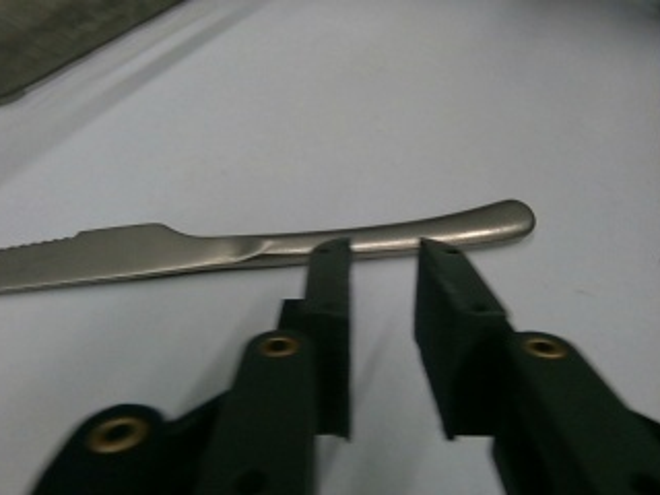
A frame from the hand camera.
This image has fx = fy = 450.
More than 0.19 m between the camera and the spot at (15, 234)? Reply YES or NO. NO.
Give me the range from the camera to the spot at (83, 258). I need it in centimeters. 14.1 cm.
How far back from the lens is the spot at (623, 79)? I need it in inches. 10.4 in.
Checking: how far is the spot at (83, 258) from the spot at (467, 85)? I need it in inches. Just about 7.8 in.
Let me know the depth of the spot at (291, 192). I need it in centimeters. I'd say 17.2 cm.
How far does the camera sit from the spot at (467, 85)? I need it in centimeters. I'd estimate 23.4 cm.
